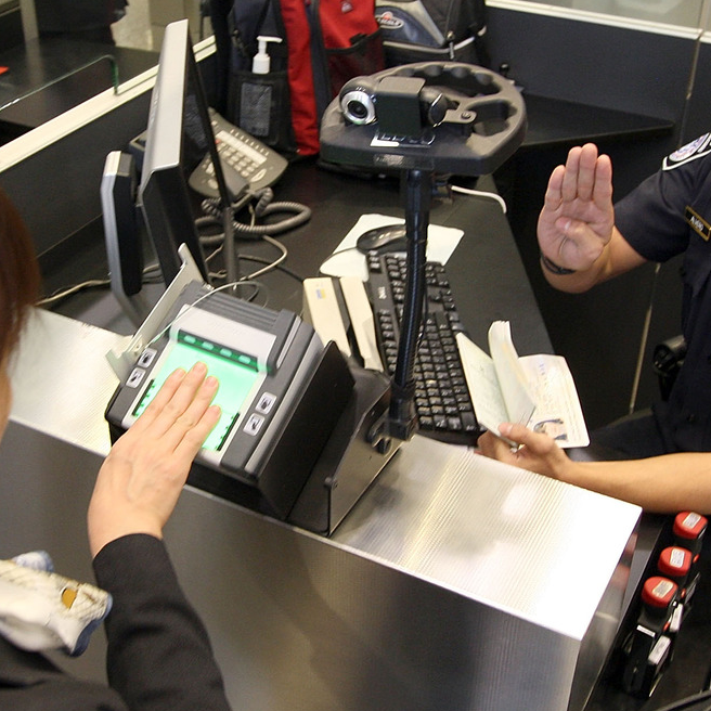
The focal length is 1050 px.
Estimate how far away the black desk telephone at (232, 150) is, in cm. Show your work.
Edges: (130, 143), (287, 165)
True size parallel to the image plane ≈ 34.3 cm
Apparent size = √((287 - 130)² + (165 - 143)²) = 159 px
Distance from the camera = focal length × true size / apparent size = 1050 × 34.3 / 159 = 226.5 cm
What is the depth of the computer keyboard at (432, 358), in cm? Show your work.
Edges: (402, 251), (437, 439)
True size parallel to the image plane ≈ 31.0 cm
Apparent size = √((437 - 402)² + (439 - 251)²) = 191 px
Distance from the camera = focal length × true size / apparent size = 1050 × 31.0 / 191 = 170.4 cm
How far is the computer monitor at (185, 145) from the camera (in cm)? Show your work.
Edges: (186, 20), (167, 283)
True size parallel to the image plane ≈ 36.3 cm
Apparent size = √((186 - 167)² + (283 - 20)²) = 264 px
Distance from the camera = focal length × true size / apparent size = 1050 × 36.3 / 264 = 144.4 cm
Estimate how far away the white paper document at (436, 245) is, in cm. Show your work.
Edges: (320, 270), (463, 231)
True size parallel to the image plane ≈ 29.1 cm
Apparent size = √((463 - 320)² + (270 - 231)²) = 148 px
Distance from the camera = focal length × true size / apparent size = 1050 × 29.1 / 148 = 206.5 cm
